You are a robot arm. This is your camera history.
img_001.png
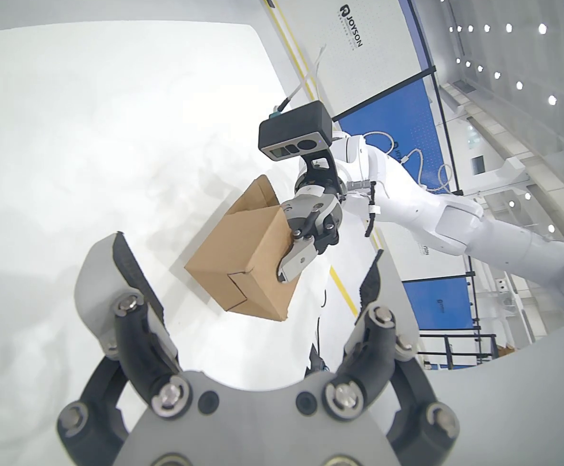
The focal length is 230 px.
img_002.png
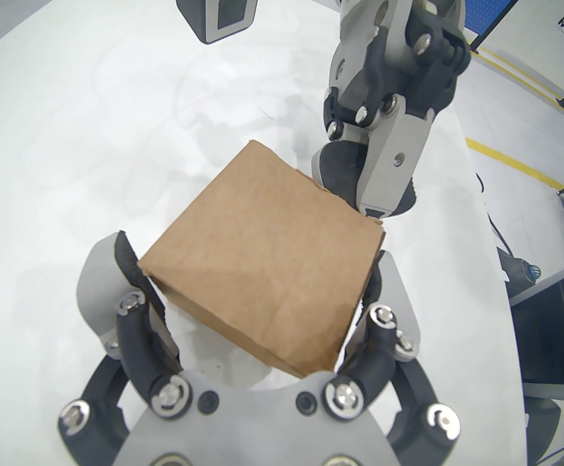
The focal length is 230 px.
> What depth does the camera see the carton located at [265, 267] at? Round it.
About 0.1 m.
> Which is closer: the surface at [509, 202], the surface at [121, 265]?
The surface at [121, 265].
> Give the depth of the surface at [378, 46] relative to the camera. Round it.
About 0.1 m.
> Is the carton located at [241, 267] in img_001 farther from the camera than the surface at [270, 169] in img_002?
Yes.
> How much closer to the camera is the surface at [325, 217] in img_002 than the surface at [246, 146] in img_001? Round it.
0.3 m.
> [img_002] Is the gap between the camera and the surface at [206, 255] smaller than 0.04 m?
No.
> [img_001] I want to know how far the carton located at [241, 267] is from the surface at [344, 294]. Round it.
About 2.3 m.
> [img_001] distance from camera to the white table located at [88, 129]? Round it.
About 0.2 m.
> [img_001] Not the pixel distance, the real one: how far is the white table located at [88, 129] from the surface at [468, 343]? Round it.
About 3.8 m.
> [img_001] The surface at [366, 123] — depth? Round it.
About 2.8 m.
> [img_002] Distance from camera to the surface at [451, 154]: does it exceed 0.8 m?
No.
